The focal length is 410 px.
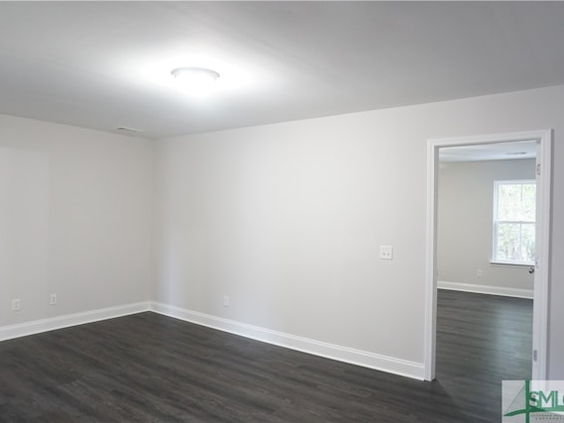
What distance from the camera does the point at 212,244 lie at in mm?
5190

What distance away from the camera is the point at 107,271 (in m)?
5.49

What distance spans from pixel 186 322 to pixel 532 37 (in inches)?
186

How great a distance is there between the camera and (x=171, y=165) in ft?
18.7

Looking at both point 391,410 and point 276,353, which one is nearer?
point 391,410

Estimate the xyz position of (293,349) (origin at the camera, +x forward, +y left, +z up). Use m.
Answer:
(4.36, -0.13, -1.47)

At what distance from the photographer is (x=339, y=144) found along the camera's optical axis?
13.4 ft

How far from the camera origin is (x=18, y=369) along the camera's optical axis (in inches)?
147

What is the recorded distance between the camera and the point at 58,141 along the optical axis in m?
4.96

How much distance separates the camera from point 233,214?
4.97 metres

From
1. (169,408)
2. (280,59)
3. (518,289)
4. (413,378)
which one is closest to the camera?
(280,59)

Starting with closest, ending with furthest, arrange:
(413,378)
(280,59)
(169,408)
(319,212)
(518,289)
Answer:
(280,59) < (169,408) < (413,378) < (319,212) < (518,289)

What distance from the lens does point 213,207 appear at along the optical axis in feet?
17.0

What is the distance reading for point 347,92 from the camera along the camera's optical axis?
3.28m

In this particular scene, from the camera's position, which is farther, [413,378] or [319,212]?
[319,212]

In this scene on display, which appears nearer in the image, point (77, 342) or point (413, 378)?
point (413, 378)

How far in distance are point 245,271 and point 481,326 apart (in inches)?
125

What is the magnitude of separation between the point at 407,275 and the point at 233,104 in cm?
221

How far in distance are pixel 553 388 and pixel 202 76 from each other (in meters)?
3.40

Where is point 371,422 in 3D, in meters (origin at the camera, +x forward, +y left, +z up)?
(2.84, -0.62, -1.47)

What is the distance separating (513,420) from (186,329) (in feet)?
11.6

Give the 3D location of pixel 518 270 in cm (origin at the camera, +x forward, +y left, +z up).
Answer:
(736, -428, -107)

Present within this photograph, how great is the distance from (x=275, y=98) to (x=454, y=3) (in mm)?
1865
